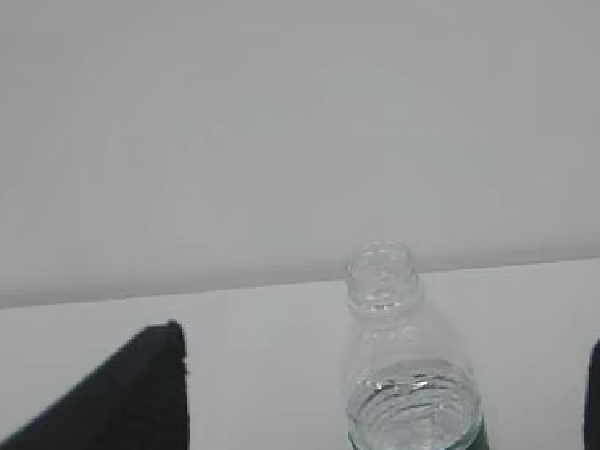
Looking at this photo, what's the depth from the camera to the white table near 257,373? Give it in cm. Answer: 53.3 cm
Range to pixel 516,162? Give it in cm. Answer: 52.4 cm
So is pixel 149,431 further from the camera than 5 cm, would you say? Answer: Yes
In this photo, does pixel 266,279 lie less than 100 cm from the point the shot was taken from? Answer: Yes
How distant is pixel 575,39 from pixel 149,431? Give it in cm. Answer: 42.2 cm
